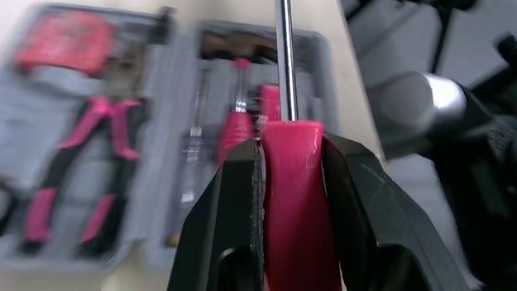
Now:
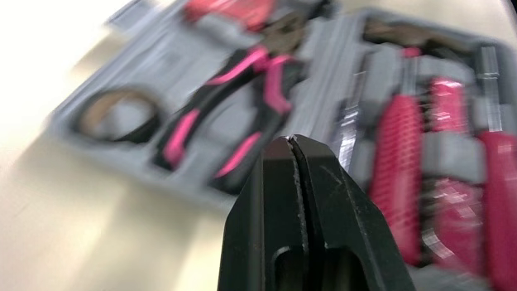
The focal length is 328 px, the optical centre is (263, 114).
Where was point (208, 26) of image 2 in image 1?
[44, 78]
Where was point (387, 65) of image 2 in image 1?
[223, 82]
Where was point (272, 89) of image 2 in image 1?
[120, 138]
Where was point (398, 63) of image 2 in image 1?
[231, 78]
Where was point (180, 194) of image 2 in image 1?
[55, 265]
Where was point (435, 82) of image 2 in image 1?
[263, 90]
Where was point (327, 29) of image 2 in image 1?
[166, 55]
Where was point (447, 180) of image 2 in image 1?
hidden
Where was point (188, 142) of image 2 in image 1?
[50, 215]
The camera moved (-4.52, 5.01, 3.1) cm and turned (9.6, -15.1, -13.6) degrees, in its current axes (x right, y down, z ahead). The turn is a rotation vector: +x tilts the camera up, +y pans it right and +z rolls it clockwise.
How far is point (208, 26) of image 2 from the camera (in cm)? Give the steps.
In image 1: (44, 78)
Lens distortion: small
Corrected for the turn = (44, 78) rotated by (-9.6, 15.1, 13.6) degrees = (160, 99)
Shift in y = 99 - 26 = 73 px
Pixels from centre = 99 - 114 = -15 px
Depth = (focal length · move down - pixels from centre · move ahead) / shift = (328 · 5.01 - (-15) · 3.1) / 73 = (1643.28 - (-46.5)) / 73 = 1689.78 / 73 = 23.1 cm
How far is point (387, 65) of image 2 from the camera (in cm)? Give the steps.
In image 1: (223, 82)
Lens distortion: small
Corrected for the turn = (223, 82) rotated by (-9.6, 15.1, 13.6) degrees = (311, 139)
Shift in x = 311 - 387 = -76 px
Pixels from centre = 311 - 263 = 48 px
Depth = (focal length · move right - pixels from centre · move ahead) / shift = (328 · (-4.52) - 48 · 3.1) / (-76) = (-1482.56 - 148.8) / (-76) = -1631.36 / (-76) = 21.5 cm
